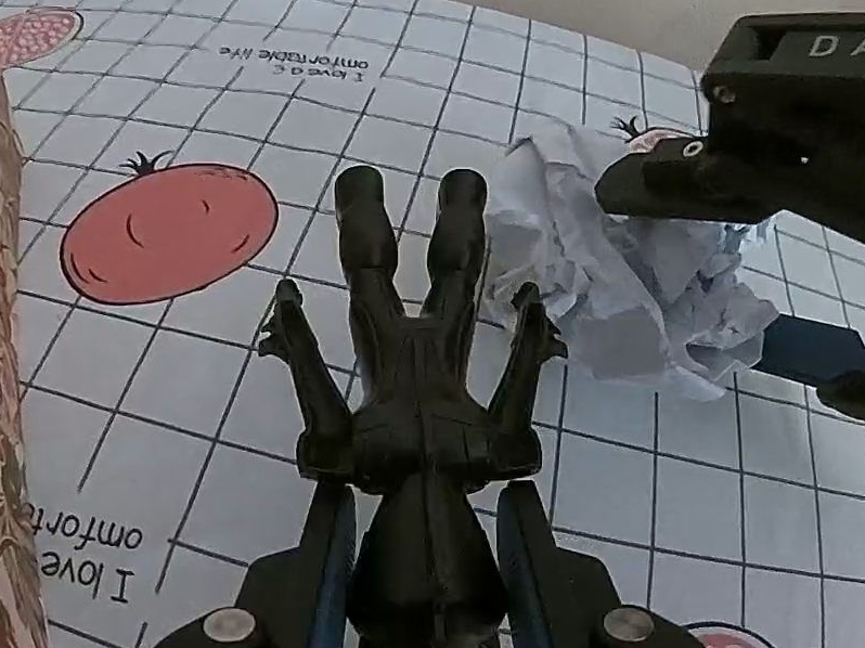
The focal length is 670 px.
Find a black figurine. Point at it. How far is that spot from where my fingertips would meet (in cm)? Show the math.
Where the fingertips would meet: pixel (415, 506), depth ≈ 13.1 cm
Black figurine: pixel (418, 443), depth ≈ 11.2 cm
Ahead = object depth - fingertip depth = 11.2 - 13.1 = -1.9 cm
Right of the fingertips ≈ 0.1 cm
Down from the fingertips ≈ -1.6 cm
Distance = √(ahead² + right² + down²) = √((-1.9)² + 0.1² + (-1.6)²) = 2.5 cm
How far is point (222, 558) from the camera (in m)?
0.148
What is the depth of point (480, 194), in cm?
14.3
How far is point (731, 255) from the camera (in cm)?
15.7
